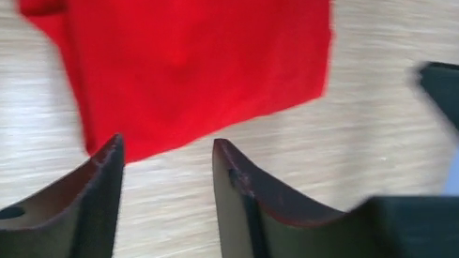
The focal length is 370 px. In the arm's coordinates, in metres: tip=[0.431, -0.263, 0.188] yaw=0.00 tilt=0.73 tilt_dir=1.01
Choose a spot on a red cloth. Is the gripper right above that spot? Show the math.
Red cloth: at (185, 19)
Going straight down, the gripper lands at: (85, 72)
Gap right in the image ≈ 0.085 m
Gap up in the image ≈ 0.038 m
Image right, in the arm's axes = (cos(yaw), sin(yaw)) = (cos(0.00), sin(0.00)) = (1.000, 0.000)
Image up, in the arm's axes = (-sin(yaw), cos(yaw)) = (0.000, 1.000)
Move = gap right · image right + gap up · image up = 0.085 · (1.000, 0.000) + 0.038 · (0.000, 1.000) = (0.085, 0.038) m
Target = tip + move = (0.431, -0.263) + (0.085, 0.038) = (0.516, -0.225) m
Length of the move = √(0.085² + 0.038²) = 0.093 m
Lined up (within 0.02 m)? 0.093 ≥ 0.02, so no
